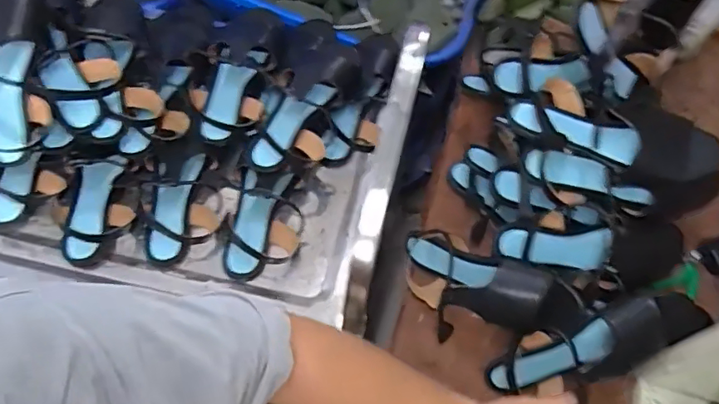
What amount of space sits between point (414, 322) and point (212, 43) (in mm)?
477

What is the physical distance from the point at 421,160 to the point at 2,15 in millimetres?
924

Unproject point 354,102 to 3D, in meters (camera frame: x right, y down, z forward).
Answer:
(-0.007, -0.143, 0.790)

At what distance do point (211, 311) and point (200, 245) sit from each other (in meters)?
0.356

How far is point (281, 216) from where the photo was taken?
73.2 centimetres

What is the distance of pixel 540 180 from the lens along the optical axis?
26.29 inches

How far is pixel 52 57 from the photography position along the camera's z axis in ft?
2.203

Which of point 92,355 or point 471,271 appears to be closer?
point 92,355

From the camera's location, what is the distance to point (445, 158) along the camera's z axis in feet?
2.713

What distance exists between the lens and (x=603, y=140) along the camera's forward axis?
0.612 metres

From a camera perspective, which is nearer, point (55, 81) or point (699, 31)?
point (55, 81)

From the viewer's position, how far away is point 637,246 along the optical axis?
67.3 centimetres

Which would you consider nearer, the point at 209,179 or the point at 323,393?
the point at 323,393

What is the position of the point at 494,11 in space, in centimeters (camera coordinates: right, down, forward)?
(22.7, -32.0, 92.2)

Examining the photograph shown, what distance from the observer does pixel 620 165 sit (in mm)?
621

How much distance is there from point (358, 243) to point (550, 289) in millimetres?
214

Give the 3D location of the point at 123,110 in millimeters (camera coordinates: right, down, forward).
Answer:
(-306, -119, 714)

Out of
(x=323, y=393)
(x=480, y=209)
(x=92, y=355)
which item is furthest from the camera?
(x=480, y=209)

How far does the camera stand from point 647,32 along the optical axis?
2.688 ft

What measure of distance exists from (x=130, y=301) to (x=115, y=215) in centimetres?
42.7

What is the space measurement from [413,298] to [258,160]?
10.48 inches

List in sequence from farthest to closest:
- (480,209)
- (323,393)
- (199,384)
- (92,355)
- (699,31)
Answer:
(699,31)
(480,209)
(323,393)
(199,384)
(92,355)

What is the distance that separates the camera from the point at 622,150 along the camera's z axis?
62.1cm
